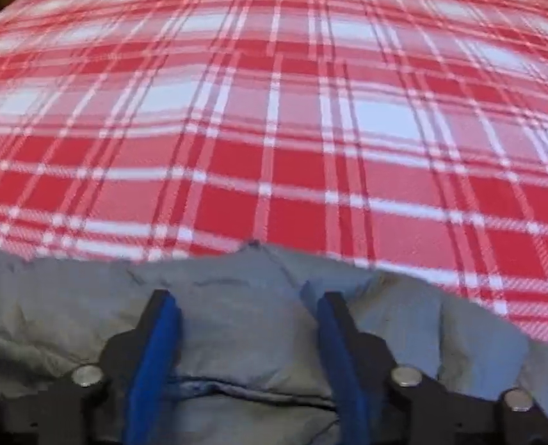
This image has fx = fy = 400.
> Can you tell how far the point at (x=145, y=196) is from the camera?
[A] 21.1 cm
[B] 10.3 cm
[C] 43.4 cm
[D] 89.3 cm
[A]
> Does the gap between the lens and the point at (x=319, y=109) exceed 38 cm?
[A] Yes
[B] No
[B]
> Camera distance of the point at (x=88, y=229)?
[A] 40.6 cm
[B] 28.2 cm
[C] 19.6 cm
[C]
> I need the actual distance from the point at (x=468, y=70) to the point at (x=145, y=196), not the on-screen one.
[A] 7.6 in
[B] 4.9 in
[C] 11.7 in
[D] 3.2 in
[C]
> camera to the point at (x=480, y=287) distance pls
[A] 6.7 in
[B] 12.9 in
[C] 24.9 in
[A]
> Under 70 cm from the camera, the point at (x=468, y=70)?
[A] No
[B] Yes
[B]
